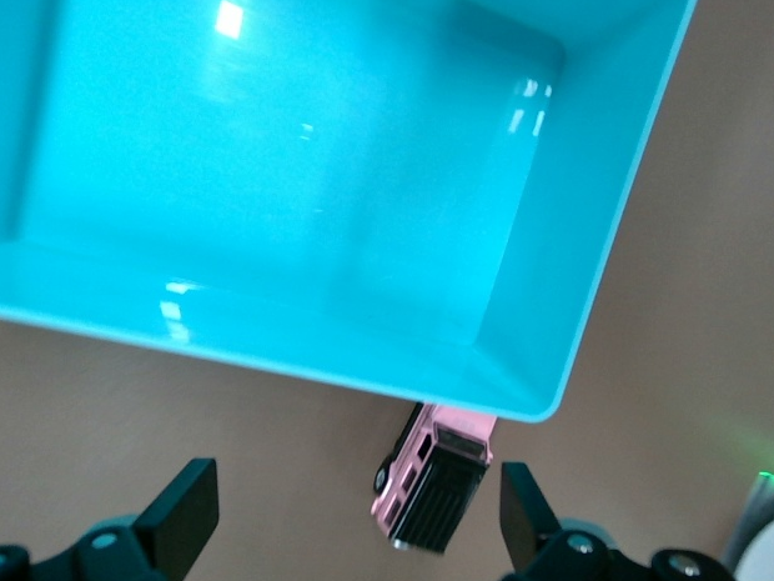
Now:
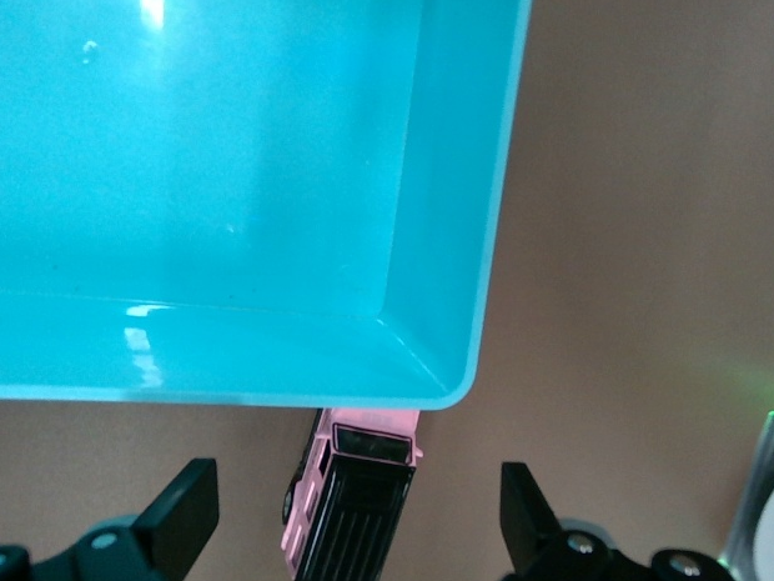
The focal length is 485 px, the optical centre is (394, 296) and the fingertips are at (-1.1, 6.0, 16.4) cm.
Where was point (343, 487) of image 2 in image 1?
[438, 469]
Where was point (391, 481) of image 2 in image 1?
[471, 471]
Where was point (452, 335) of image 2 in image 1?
[543, 370]
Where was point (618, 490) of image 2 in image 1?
[631, 514]
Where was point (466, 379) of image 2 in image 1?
[554, 403]
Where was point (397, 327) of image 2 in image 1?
[489, 356]
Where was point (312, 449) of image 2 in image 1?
[408, 439]
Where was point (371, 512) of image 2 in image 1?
[453, 492]
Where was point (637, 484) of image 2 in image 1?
[647, 512]
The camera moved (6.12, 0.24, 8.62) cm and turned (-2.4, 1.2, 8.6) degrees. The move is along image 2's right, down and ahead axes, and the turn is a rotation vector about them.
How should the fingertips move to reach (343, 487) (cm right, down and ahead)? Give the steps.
Match in image 1: (438, 469)
Lens distortion: small
With the camera's turn undone = (438, 469) rotated by (2.4, -1.2, -8.6) degrees = (451, 439)
Disparity in x = 451 - 343 = 108 px
Pixels from centre = 451 - 394 = 57 px
Depth = (focal length * move right - pixels from centre * move ahead) / disparity = (485 * 6.12 - 57 * 8.62) / 108 = (2968.2 - 491.34) / 108 = 2476.86 / 108 = 22.9 cm
Right of the camera = (x - centre x) * depth / focal length = (343 - 394) * 22.9 / 485 = -2.4 cm
Down from the camera = (y - centre y) * depth / focal length = (487 - 296) * 22.9 / 485 = 9.0 cm
From the fingertips = (right, down, depth) - fingertips = (-2.4, 9.0, 22.9) - (-1.1, 6.0, 16.4) = (-1.3, 3.0, 6.5) cm
If I closed now, would that point be between the fingertips? no
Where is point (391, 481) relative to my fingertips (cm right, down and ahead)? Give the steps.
Match in image 1: (471, 471)
Lens distortion: small
With the camera's turn undone = (471, 471) rotated by (2.4, -1.2, -8.6) degrees = (483, 435)
Disparity in x = 483 - 391 = 92 px
Pixels from centre = 483 - 394 = 89 px
Depth = (focal length * move right - pixels from centre * move ahead) / disparity = (485 * 6.12 - 89 * 8.62) / 92 = (2968.2 - 767.18) / 92 = 2201.02 / 92 = 23.9 cm
Right of the camera = (x - centre x) * depth / focal length = (391 - 394) * 23.9 / 485 = -0.1 cm
Down from the camera = (y - centre y) * depth / focal length = (481 - 296) * 23.9 / 485 = 9.1 cm
From the fingertips = (right, down, depth) - fingertips = (-0.1, 9.1, 23.9) - (-1.1, 6.0, 16.4) = (1.0, 3.1, 7.5) cm
If I closed now, would that point be between the fingertips? no
